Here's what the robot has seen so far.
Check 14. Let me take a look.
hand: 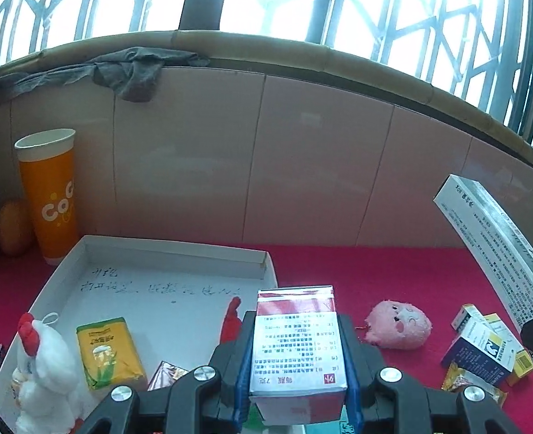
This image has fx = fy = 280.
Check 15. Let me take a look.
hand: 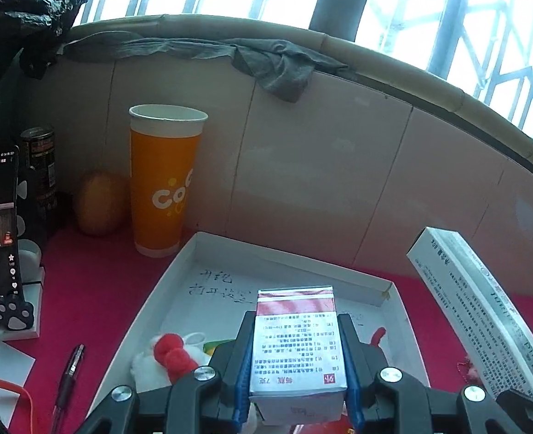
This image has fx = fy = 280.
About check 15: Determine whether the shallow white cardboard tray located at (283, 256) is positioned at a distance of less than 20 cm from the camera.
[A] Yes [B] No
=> [B] No
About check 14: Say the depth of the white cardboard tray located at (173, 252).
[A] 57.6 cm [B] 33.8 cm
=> [B] 33.8 cm
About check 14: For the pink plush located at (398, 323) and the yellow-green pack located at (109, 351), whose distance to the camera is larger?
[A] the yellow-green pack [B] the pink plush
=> [B] the pink plush
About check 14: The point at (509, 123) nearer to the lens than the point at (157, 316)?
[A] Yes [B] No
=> [B] No
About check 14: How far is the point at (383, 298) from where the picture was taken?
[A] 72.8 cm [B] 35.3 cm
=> [B] 35.3 cm
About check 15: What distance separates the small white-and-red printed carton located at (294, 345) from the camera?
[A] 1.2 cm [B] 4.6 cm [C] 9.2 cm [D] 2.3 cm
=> [C] 9.2 cm
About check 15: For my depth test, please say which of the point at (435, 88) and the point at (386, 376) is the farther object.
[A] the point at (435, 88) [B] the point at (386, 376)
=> [A] the point at (435, 88)
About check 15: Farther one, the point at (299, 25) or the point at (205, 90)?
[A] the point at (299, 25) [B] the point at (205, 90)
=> [A] the point at (299, 25)
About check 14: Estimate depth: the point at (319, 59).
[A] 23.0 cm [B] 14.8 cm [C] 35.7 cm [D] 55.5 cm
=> [C] 35.7 cm
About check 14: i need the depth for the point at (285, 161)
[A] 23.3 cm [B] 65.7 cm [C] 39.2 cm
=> [C] 39.2 cm
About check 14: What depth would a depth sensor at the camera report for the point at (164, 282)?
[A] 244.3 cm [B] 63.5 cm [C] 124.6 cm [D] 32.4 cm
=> [D] 32.4 cm
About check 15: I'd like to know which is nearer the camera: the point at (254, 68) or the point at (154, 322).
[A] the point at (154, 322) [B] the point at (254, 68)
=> [A] the point at (154, 322)
